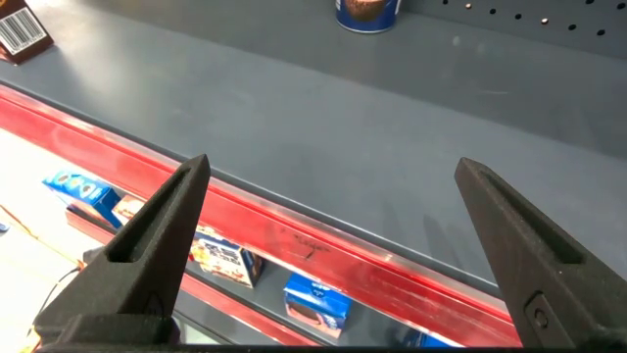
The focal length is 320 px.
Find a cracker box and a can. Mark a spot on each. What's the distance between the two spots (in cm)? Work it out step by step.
Cracker box: pixel (318, 307), depth ≈ 43.2 cm
Can: pixel (366, 16), depth ≈ 33.5 cm
Difference across the image ≈ 35.1 cm
Depth difference = 43.2 - 33.5 = 9.7 cm
Straight-line distance = √(difference across the image² + depth difference²) = √(35.1² + 9.7²) = 36.4 cm
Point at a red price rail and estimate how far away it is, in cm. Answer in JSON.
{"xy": [404, 289], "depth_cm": 18.4}
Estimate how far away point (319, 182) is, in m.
0.217
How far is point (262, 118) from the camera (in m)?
0.257
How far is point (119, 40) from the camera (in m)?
0.329
